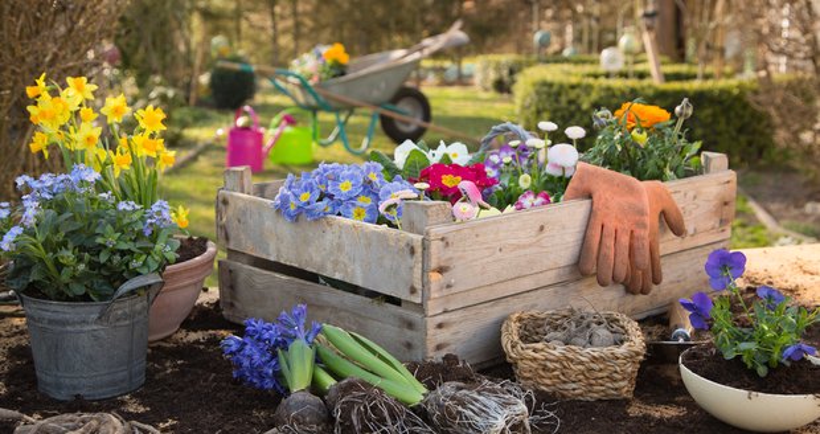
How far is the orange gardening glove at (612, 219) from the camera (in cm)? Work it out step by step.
Edges: (600, 167), (602, 284)
Real size ≈ 36.0 cm
Size in pixels = √((602 − 600)² + (284 − 167)²) = 117 px
Focal length ≈ 1020 px
Distance = focal length × real size / size in pixels = 1020 × 36.0 / 117 = 313.8 cm
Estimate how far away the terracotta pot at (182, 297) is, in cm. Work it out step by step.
Edges: (206, 240), (155, 341)
Real size ≈ 34.2 cm
Size in pixels = √((206 − 155)² + (341 − 240)²) = 113 px
Distance = focal length × real size / size in pixels = 1020 × 34.2 / 113 = 308.7 cm
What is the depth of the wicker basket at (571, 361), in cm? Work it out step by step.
Edges: (500, 343), (646, 352)
Real size ≈ 37.8 cm
Size in pixels = √((646 − 500)² + (352 − 343)²) = 146 px
Distance = focal length × real size / size in pixels = 1020 × 37.8 / 146 = 264.1 cm
